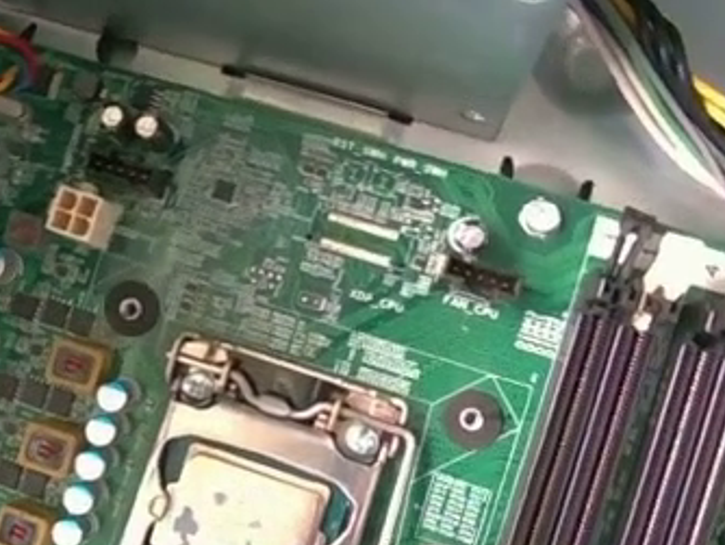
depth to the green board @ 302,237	7.0 inches
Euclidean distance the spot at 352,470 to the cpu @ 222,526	1.1 inches
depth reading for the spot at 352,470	6.6 inches
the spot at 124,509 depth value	6.7 inches
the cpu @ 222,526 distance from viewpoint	6.5 inches
